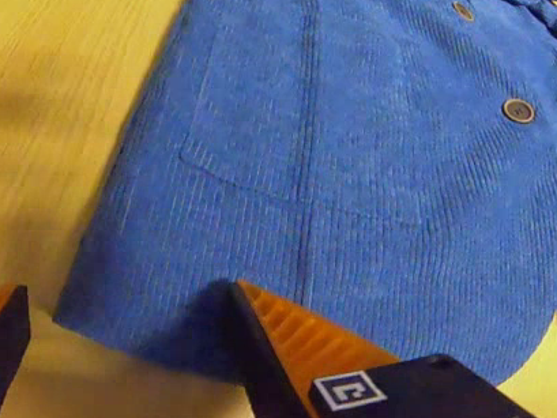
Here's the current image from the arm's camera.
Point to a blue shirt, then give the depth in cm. (358, 117), 21 cm
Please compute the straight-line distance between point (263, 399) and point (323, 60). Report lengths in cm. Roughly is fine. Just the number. 19
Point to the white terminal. No white terminal in this image.
